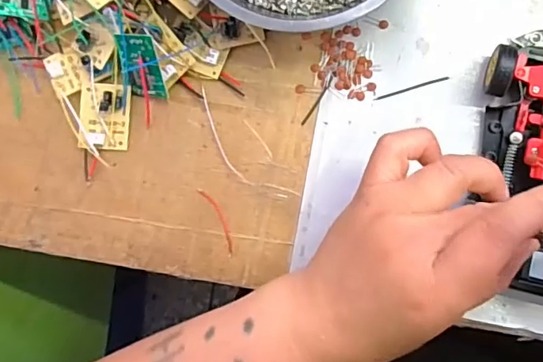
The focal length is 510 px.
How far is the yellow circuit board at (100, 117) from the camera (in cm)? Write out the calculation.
Edges: (103, 83), (103, 151)
True size ≈ 4.2 cm
Size in the image = 151 - 83 = 68 px
Distance from the camera = focal length × true size / size in the image = 510 × 4.2 / 68 = 31.5 cm
